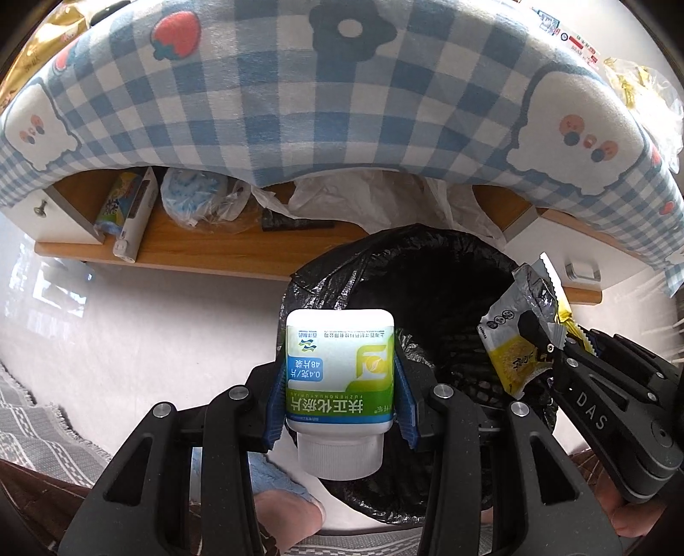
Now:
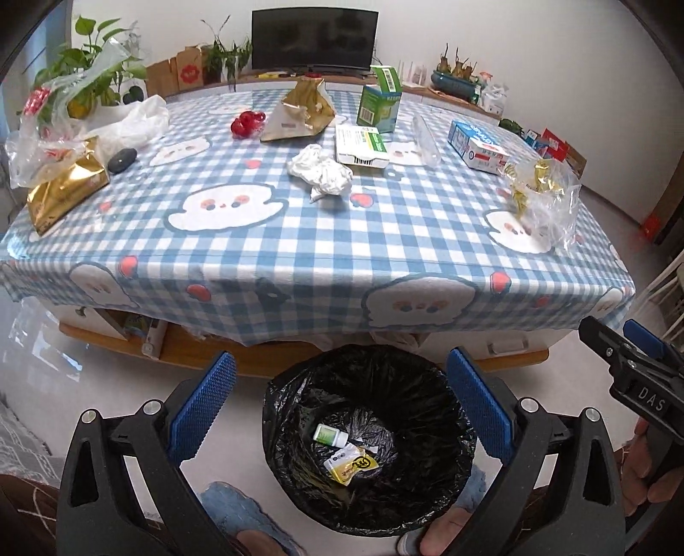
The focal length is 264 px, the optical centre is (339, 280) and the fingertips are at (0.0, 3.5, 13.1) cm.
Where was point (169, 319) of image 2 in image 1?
[123, 158]
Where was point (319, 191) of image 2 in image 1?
out of view
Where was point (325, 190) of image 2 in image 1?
out of view
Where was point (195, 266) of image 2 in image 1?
out of view
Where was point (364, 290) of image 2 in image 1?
[540, 61]
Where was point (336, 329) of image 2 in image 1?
[444, 161]
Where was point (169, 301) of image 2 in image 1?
[118, 92]
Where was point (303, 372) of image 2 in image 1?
[352, 260]
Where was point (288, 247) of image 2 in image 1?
out of view
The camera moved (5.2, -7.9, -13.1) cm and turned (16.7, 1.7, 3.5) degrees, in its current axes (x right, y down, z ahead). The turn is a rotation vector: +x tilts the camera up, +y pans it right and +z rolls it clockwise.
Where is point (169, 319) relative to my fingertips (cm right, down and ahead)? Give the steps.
Same point in image 1: (123, 158)
Lens distortion: too large to triangulate
Estimated depth ≈ 24.5 cm
Right of the camera ≈ -18.7 cm
Down from the camera ≈ 4.3 cm
Offset = (right, down, depth) − fingertips = (-18.7, 4.3, 24.5) − (0.0, 3.5, 13.1) = (-18.7, 0.8, 11.4) cm
Between the fingers? no
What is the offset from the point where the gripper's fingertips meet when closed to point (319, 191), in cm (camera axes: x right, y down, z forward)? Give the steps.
Same point in image 1: out of view, so can't triangulate
Estimated depth ≈ 24.7 cm
Right of the camera ≈ -2.0 cm
Down from the camera ≈ -8.7 cm
Offset = (right, down, depth) − fingertips = (-2.0, -8.7, 24.7) − (0.0, 3.5, 13.1) = (-2.0, -12.2, 11.6) cm
Between the fingers? no
